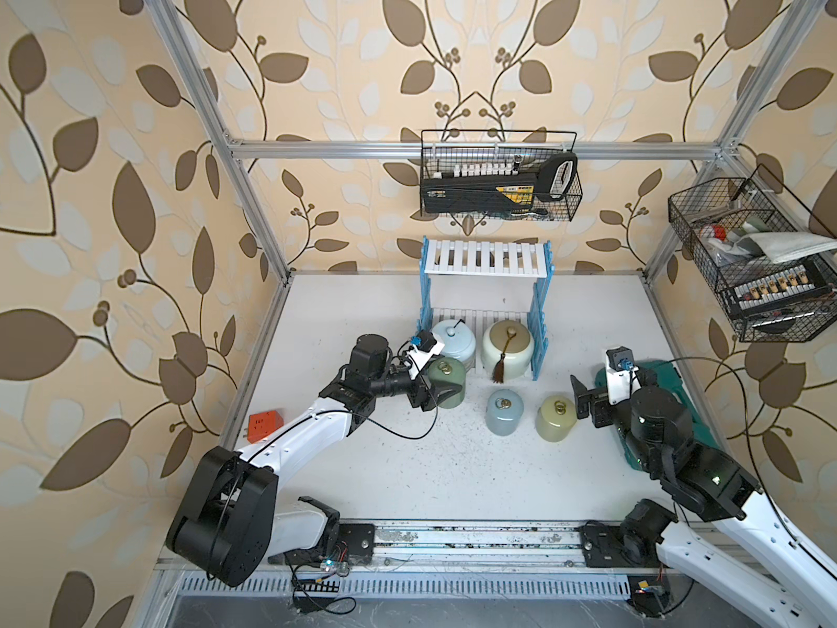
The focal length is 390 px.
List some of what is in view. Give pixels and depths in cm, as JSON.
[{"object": "yellow-green tea canister", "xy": [556, 415], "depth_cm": 83.8}, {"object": "blue tea canister", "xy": [504, 407], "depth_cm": 84.5}, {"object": "black yellow tool box", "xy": [466, 192], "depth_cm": 84.3}, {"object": "cream jar with tassel", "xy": [508, 346], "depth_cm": 90.7}]
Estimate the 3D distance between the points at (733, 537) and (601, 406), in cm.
22.0
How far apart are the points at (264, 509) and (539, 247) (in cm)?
73.1
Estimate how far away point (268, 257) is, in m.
1.189
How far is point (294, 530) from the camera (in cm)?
56.4
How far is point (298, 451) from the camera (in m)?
0.501
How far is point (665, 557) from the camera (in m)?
0.621
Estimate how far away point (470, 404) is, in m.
0.949
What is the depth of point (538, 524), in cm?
77.8
